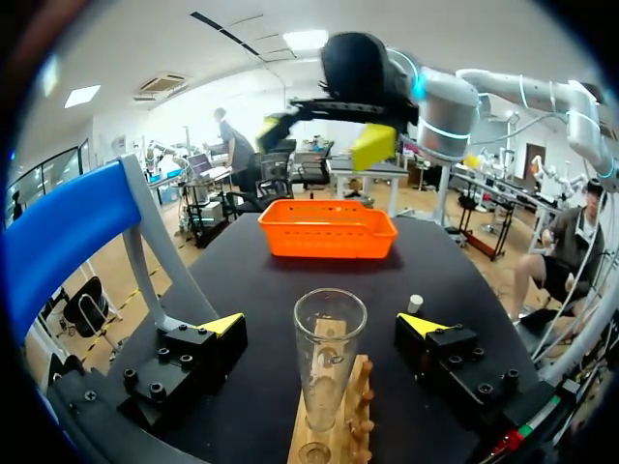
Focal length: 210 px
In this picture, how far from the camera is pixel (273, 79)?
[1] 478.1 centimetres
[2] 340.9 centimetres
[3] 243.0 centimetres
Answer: 2
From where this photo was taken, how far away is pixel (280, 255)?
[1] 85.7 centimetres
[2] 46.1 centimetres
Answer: 2
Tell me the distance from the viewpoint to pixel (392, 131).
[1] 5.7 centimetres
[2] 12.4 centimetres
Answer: 2
